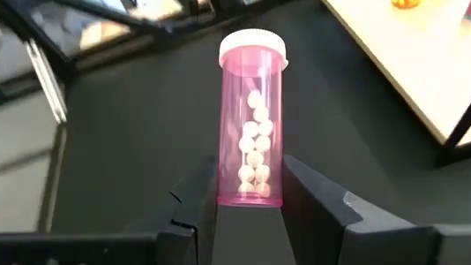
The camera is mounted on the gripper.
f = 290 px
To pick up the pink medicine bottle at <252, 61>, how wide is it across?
About 0.8 in across.
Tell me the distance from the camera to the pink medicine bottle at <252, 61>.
Depth: 4.1 in.
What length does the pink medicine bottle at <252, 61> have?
It's 2.4 in long.
